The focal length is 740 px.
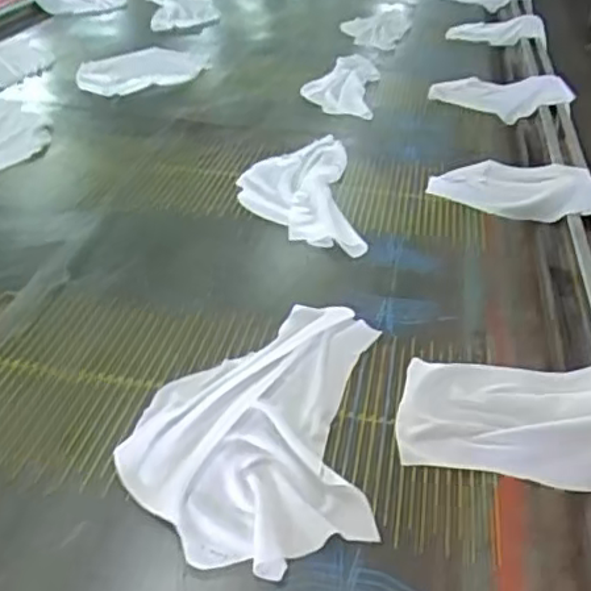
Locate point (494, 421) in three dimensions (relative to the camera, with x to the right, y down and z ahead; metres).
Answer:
(0.184, 0.117, 0.677)

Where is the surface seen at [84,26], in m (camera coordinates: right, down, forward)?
(-0.502, -0.640, 1.766)

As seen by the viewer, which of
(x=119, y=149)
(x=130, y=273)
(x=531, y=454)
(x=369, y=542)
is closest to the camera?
(x=369, y=542)

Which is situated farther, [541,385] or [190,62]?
[190,62]

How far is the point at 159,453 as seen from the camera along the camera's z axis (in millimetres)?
625

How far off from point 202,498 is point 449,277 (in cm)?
47.6

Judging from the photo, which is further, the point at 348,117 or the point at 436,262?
the point at 348,117

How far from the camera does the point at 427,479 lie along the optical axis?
2.058 feet

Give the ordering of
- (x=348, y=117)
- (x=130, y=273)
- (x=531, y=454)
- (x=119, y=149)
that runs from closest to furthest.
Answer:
(x=531, y=454), (x=130, y=273), (x=119, y=149), (x=348, y=117)

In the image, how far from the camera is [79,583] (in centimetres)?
53.4

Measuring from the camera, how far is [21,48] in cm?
159.7

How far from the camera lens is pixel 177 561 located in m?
0.550

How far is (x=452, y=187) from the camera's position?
44.35 inches

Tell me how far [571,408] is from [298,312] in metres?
0.293

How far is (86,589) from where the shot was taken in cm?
53.2

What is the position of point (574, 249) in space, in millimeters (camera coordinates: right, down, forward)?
(372, -61, 975)

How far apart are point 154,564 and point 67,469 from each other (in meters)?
0.118

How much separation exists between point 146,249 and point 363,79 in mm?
790

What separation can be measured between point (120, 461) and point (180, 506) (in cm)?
6.7

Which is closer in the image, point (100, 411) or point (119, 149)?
point (100, 411)

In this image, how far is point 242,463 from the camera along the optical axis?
2.050 feet

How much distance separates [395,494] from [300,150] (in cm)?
69.4

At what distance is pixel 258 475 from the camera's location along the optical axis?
612 millimetres
